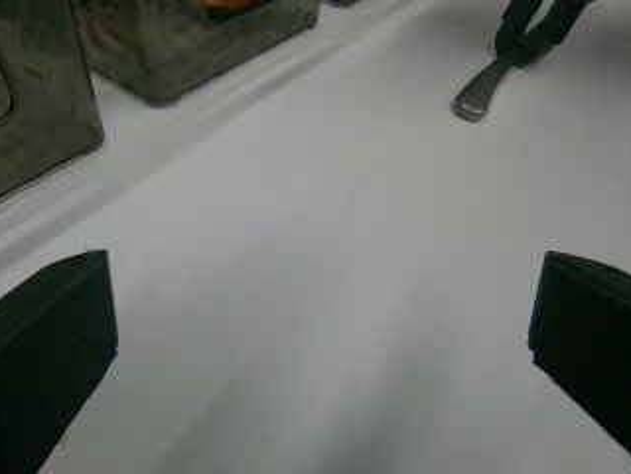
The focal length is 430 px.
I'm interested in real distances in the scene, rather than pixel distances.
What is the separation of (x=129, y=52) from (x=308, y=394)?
6.95 inches

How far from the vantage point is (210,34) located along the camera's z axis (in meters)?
0.215

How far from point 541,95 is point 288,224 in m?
0.200

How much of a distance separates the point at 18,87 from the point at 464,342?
0.184 meters

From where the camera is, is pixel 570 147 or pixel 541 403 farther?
pixel 570 147

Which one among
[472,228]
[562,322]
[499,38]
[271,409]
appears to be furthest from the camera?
[499,38]

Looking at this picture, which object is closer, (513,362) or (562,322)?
(562,322)

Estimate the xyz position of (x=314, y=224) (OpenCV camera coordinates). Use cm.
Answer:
(-0.1, -0.5, 18.1)

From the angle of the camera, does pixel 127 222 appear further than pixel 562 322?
Yes

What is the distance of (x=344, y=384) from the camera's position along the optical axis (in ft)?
0.455

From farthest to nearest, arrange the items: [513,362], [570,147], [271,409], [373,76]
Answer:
1. [373,76]
2. [570,147]
3. [513,362]
4. [271,409]

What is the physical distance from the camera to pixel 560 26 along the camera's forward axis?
28.0cm

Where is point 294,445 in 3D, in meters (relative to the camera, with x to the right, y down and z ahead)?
(-0.006, 0.061, 0.124)

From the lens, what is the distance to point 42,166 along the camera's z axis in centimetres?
16.9

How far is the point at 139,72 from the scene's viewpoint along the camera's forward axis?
206 mm

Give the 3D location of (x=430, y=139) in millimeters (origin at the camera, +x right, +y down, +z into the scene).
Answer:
(61, -52, 232)

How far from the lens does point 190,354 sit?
13.6 cm

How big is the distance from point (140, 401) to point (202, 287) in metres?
0.044

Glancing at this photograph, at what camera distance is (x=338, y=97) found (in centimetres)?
24.6

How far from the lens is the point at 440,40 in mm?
310

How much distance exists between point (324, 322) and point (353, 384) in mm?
23

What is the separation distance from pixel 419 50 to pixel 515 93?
0.229 ft

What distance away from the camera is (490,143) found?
237 millimetres
